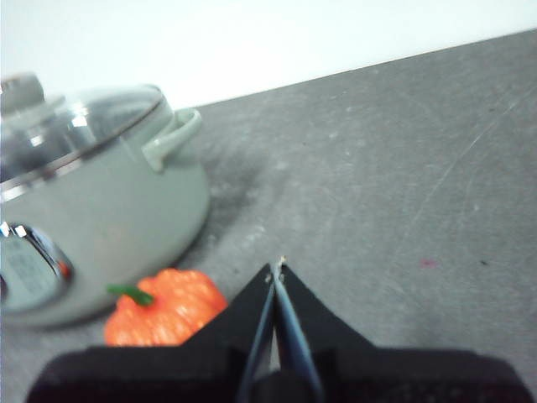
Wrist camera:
1. If you cut the photo in half but wanted to keep the orange pumpkin at (172,304), which half would you throw away, left or right?
right
2. For someone facing the lens head-on, which arm, right or left, could reach the orange pumpkin at (172,304) without crossing their body?
right
